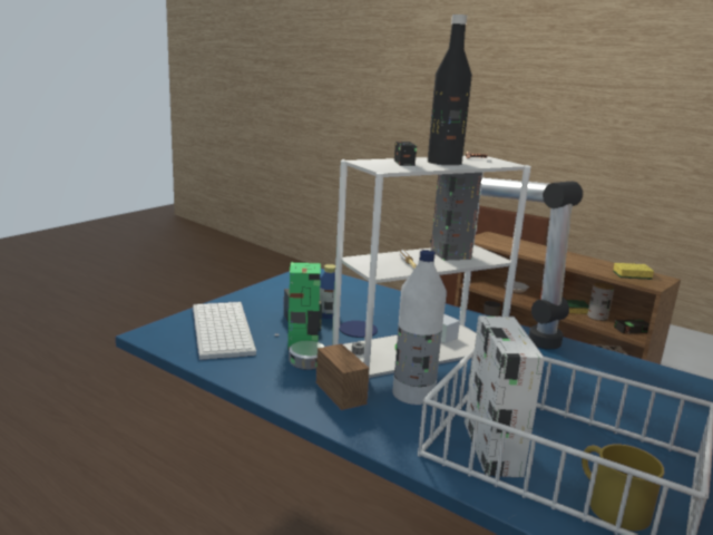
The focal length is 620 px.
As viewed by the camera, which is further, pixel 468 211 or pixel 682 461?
pixel 468 211

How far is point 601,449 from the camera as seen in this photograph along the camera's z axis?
1.03m

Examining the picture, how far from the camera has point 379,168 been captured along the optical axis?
126.7cm

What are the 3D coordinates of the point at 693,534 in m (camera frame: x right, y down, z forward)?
(0.470, 0.373, 0.905)

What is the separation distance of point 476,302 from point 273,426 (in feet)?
3.43

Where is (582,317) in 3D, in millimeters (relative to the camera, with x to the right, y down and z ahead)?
(787, 174, 2237)

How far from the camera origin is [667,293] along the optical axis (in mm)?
2038

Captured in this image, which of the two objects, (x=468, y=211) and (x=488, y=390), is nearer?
(x=488, y=390)

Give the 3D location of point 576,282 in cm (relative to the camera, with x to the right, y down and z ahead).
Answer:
(80.7, 5.5, 235.1)

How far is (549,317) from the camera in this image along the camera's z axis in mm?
1528

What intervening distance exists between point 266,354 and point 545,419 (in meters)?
0.61

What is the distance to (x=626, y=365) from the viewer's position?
1.51m

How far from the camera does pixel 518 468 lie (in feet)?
3.50

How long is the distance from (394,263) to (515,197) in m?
0.39

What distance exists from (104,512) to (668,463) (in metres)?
1.86

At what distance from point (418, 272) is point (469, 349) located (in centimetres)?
38.7

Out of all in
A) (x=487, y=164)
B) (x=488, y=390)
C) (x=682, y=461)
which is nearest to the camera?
(x=488, y=390)

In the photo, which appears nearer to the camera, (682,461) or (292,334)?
(682,461)

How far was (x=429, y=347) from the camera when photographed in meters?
1.24

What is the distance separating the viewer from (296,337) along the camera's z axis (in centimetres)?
145.6

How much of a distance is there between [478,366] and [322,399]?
32.9 centimetres

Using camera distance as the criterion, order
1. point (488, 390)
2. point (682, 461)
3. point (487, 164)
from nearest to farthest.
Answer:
point (488, 390) < point (682, 461) < point (487, 164)

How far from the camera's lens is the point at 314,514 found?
2252 millimetres
